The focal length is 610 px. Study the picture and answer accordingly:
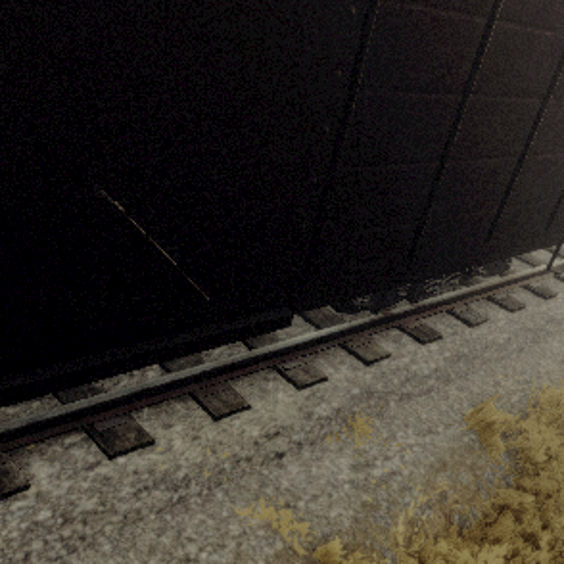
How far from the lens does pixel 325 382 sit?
20.5 feet

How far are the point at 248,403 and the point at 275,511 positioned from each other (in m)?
1.17

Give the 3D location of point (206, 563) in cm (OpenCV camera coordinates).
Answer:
(-55, 203, 411)

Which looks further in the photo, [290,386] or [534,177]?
[534,177]

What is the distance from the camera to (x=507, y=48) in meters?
5.30

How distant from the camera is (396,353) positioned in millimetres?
7081

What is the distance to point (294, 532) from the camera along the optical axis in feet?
14.9

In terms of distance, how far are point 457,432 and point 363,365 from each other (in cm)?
124

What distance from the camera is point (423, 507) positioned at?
5237 millimetres

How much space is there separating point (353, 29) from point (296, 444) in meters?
3.28

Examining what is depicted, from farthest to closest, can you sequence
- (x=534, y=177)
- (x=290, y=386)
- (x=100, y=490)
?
1. (x=534, y=177)
2. (x=290, y=386)
3. (x=100, y=490)

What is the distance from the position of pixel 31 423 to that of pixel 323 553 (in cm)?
245

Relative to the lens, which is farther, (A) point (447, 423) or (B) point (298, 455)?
(A) point (447, 423)

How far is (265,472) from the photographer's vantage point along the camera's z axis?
16.7 ft

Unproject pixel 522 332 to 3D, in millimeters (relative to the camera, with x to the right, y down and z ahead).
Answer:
(3281, 751, 8394)

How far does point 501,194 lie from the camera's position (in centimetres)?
639

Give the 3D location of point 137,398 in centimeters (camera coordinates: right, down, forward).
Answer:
(-126, 103, 524)

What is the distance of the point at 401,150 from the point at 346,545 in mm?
3115

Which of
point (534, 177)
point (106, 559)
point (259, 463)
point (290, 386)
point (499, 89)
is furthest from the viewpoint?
point (534, 177)

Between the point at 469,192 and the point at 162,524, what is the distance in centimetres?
402

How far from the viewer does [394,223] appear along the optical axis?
5355 millimetres

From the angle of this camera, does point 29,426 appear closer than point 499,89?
Yes

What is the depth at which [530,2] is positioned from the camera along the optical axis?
5.23 meters
